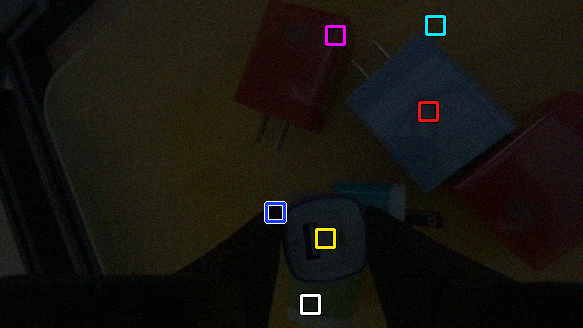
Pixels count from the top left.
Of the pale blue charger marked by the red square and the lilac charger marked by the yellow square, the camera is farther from the pale blue charger.
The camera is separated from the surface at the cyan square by 0.151 metres.
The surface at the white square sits 0.135 metres from the camera.
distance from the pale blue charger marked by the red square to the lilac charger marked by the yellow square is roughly 0.071 metres
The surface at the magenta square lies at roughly 0.138 metres from the camera.
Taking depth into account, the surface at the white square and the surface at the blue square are 0.063 metres apart.
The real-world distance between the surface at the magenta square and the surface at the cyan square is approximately 0.056 metres.
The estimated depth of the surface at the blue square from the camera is 0.097 metres.
